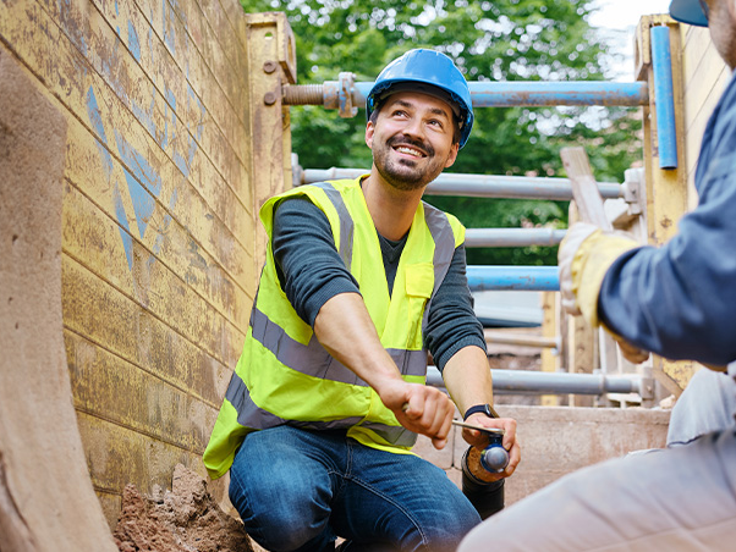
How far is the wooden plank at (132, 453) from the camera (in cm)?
235.0
